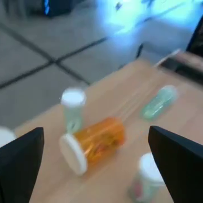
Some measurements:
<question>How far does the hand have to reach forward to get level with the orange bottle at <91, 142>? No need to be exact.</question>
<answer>7 centimetres.</answer>
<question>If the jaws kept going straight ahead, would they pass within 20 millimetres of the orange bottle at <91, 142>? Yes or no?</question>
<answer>No.</answer>
